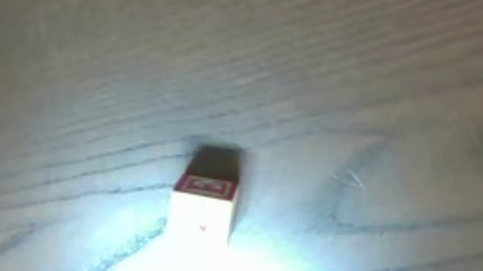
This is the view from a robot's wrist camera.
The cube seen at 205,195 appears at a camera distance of 299 mm.
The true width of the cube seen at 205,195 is 31 mm.
